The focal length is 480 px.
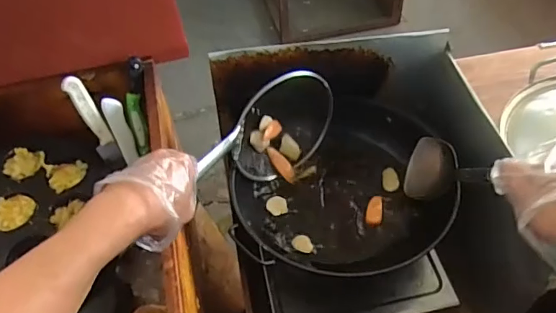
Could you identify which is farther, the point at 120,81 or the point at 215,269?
the point at 215,269

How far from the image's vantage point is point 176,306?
522mm

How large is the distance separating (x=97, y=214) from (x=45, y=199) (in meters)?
0.362

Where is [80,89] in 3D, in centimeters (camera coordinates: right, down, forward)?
(-29.6, -10.1, 72.3)

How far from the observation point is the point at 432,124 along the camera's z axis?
0.793 m

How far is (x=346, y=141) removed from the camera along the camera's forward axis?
2.698 ft

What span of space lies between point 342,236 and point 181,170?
33.4 cm

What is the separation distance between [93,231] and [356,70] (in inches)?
20.62

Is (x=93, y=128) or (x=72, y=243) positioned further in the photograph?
(x=93, y=128)

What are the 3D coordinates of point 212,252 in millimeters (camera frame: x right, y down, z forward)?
(-158, 231, 1157)

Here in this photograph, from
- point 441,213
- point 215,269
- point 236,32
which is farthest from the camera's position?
point 236,32

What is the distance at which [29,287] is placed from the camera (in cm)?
34.7

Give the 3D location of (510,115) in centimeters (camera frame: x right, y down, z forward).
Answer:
(38.4, -6.7, 79.6)

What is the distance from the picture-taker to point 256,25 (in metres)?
2.407

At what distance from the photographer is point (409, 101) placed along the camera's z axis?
31.66 inches

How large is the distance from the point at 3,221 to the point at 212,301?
56.2 cm

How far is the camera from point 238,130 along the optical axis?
2.269ft

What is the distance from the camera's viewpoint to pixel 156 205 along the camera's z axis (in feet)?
1.466

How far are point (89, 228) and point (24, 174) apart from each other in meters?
0.434

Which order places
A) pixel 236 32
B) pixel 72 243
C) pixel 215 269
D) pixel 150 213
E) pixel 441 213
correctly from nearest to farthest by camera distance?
pixel 72 243 → pixel 150 213 → pixel 441 213 → pixel 215 269 → pixel 236 32

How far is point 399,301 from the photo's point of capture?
73.9cm

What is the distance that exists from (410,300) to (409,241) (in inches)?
3.88
